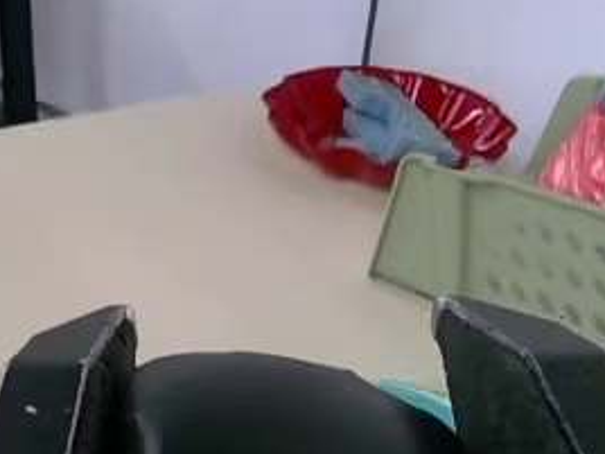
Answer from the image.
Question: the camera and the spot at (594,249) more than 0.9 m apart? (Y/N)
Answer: N.

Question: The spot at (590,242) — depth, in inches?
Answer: 22.3 in.

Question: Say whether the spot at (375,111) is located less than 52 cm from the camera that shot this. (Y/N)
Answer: N.

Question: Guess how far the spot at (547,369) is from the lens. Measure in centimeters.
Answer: 7.5 cm.

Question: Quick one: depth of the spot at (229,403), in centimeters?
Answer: 7.8 cm.

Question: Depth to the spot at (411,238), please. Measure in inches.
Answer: 25.2 in.

